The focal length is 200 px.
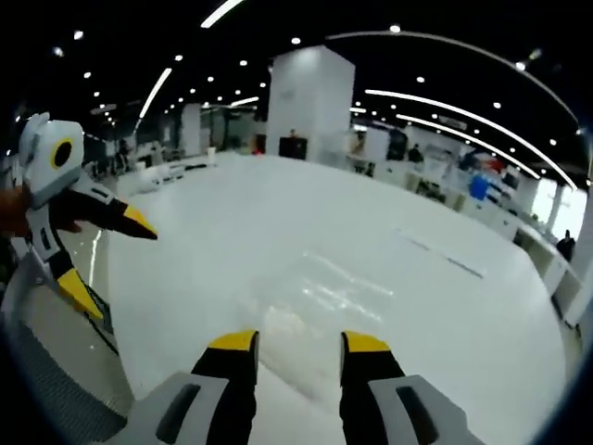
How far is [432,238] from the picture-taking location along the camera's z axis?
1.519ft

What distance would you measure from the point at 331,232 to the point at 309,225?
2.05 inches

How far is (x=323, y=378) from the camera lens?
0.532 ft

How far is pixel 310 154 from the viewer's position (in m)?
2.624

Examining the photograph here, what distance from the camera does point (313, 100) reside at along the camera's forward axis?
2.253m

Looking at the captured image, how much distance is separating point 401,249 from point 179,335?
0.443 m

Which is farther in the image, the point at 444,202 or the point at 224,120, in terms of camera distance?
the point at 224,120

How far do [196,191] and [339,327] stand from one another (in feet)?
2.064

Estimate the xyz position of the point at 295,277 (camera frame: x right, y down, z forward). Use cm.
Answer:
(-0.4, 6.4, 29.8)

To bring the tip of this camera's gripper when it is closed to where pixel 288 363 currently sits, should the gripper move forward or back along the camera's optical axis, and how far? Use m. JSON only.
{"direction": "forward", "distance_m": 0.049}

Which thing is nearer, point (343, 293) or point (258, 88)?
point (343, 293)

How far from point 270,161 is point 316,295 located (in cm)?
112.3

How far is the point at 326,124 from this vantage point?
2541 millimetres

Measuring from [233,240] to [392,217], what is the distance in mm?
468

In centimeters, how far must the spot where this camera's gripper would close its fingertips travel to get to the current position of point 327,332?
11.0

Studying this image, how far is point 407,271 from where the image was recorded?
1.084 feet

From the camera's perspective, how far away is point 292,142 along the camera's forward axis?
2506 mm

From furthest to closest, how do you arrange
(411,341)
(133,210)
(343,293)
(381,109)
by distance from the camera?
1. (381,109)
2. (343,293)
3. (411,341)
4. (133,210)

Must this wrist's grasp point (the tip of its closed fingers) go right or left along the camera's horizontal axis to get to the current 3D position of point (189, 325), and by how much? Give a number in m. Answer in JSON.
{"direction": "left", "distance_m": 0.144}

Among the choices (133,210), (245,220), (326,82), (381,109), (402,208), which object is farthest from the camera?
(381,109)

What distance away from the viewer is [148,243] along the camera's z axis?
12.86 inches

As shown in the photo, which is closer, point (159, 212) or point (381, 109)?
point (159, 212)

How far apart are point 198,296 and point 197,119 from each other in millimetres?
5534

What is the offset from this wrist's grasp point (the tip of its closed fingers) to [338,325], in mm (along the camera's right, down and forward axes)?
(40, 57, 97)

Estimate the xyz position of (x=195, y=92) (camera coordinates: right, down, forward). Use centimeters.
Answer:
(-267.7, -377.3, 355.8)

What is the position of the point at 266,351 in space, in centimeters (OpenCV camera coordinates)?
(-3.4, 12.6, 18.6)

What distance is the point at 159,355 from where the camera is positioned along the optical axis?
0.491 ft
